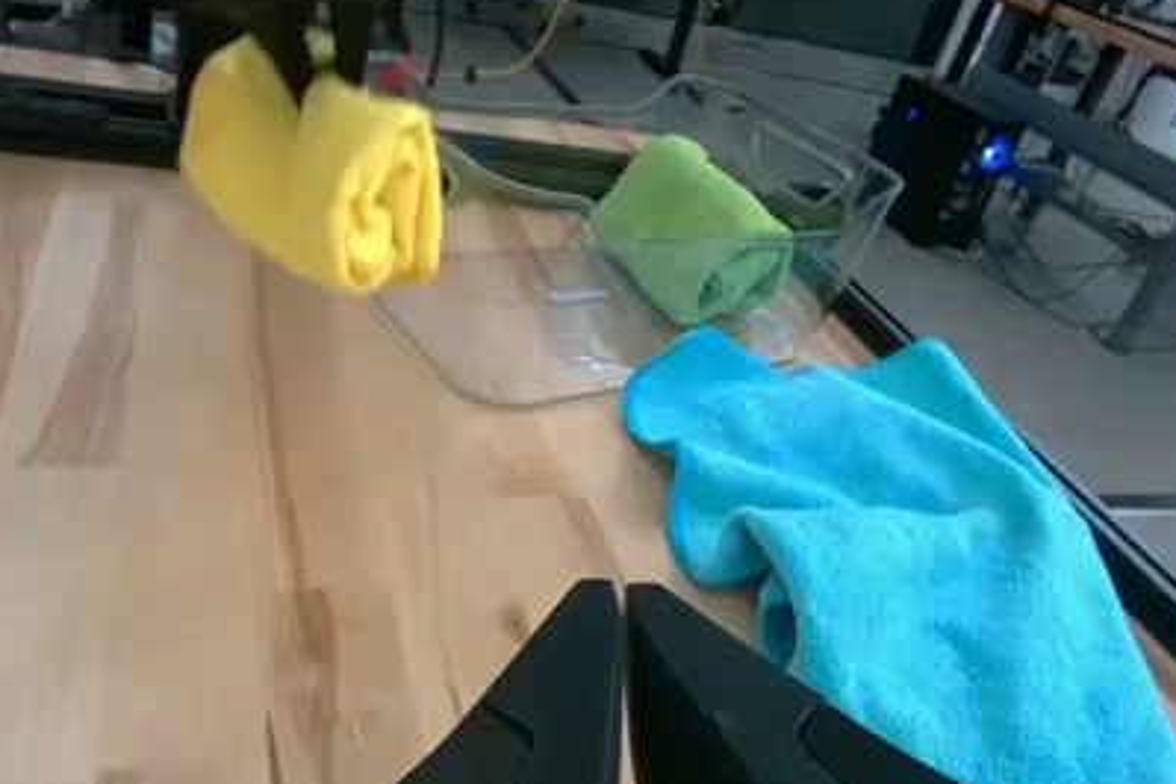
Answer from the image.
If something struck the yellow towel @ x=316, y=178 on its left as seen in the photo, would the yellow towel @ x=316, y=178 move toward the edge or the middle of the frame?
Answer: the middle
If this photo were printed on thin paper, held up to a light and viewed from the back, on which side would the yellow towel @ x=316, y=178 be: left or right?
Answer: right
